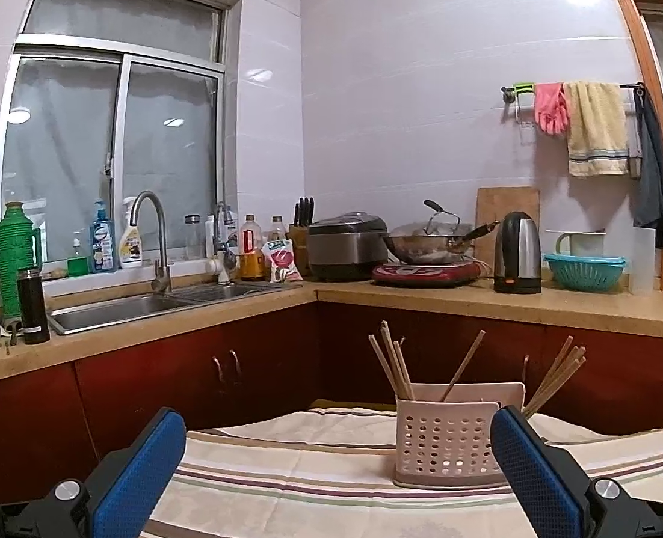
Query: Is the spot at (156, 247) more remote from the camera than the spot at (387, 143)?
Result: No.
Query: Depth of the spot at (277, 270) from the viewer?
Result: Approx. 1.42m.
Query: How far into the scene is the spot at (525, 249), counting from the camera?
Result: Approx. 0.94m.
Query: From the camera, how far is the spot at (122, 320)?
Result: Approx. 0.82m.
